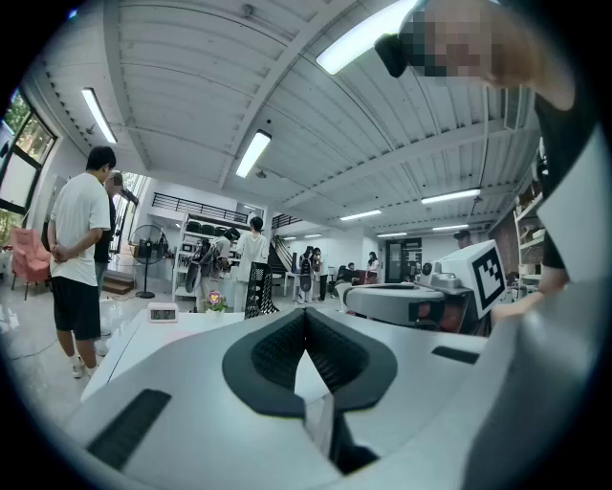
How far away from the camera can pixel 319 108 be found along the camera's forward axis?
1.387 metres

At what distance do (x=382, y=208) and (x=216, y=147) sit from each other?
4331mm

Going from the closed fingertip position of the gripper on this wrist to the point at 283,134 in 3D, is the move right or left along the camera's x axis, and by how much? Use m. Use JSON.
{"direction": "left", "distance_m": 0.308}

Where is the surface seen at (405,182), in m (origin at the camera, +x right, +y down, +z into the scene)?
(2.156, -1.224, 2.557)

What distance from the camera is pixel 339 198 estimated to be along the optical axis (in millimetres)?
3736

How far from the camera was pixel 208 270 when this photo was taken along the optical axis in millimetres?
1762

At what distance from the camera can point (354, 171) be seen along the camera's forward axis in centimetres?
243.9

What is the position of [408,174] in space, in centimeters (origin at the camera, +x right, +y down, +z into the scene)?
(201.0, -125.6, 226.6)

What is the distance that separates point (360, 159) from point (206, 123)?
253.6 centimetres

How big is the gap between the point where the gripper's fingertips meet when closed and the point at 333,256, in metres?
5.408

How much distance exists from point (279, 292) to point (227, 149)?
3929 mm

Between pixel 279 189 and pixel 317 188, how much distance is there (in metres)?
1.012

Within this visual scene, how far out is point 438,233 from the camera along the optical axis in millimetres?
4115

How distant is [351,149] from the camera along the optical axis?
202.6 centimetres

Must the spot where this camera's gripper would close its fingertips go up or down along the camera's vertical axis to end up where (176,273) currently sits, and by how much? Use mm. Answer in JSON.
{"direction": "down", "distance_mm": 594}

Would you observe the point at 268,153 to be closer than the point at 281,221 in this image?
Yes

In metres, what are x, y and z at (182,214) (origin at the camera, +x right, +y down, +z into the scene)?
(-6.309, -1.310, 6.117)

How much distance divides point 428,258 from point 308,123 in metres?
5.678

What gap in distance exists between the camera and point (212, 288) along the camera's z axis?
71.09 inches

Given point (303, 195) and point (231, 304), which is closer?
point (231, 304)

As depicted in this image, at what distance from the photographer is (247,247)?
1.847m

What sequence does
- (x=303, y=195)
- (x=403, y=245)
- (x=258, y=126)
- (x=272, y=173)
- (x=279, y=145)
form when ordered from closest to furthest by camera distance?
(x=258, y=126) < (x=279, y=145) < (x=272, y=173) < (x=303, y=195) < (x=403, y=245)

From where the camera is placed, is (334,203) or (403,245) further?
(403,245)

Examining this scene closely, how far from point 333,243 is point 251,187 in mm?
3503

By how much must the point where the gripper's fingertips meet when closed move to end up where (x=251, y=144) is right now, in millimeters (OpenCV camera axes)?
(-679, -1298, 1495)

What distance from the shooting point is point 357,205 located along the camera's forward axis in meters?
4.017

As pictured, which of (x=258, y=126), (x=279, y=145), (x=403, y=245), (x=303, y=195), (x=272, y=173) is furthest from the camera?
(x=403, y=245)
